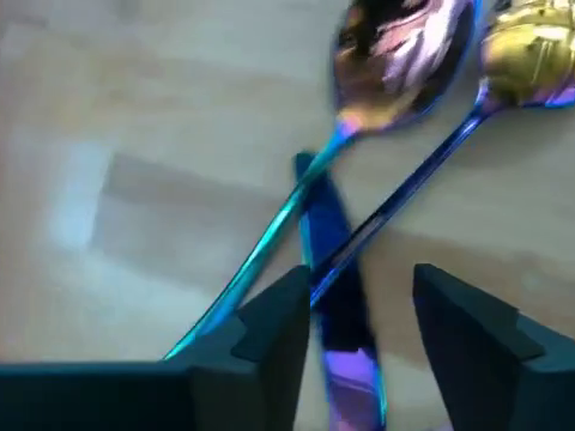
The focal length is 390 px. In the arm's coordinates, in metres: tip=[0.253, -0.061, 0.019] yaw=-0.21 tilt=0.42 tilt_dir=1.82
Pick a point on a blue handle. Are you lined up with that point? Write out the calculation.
Blue handle: at (336, 269)
Where the gripper would land: (376, 270)
Gap right in the image ≈ -0.014 m
Gap up in the image ≈ 0.000 m
Image right, in the arm's axes = (cos(yaw), sin(yaw)) = (cos(-0.21), sin(-0.21)) = (0.978, -0.208)
Image up, in the arm's axes = (-sin(yaw), cos(yaw)) = (0.208, 0.978)
Move = gap right · image right + gap up · image up = -0.014 · (0.978, -0.208) + 0.000 · (0.208, 0.978) = (-0.014, 0.003) m
New position = tip + move = (0.253, -0.061) + (-0.014, 0.003) = (0.239, -0.058) m
Distance to move = √((-0.014)² + 0.003²) = 0.014 m
Lined up (within 0.02 m)? 0.014 < 0.02, so yes
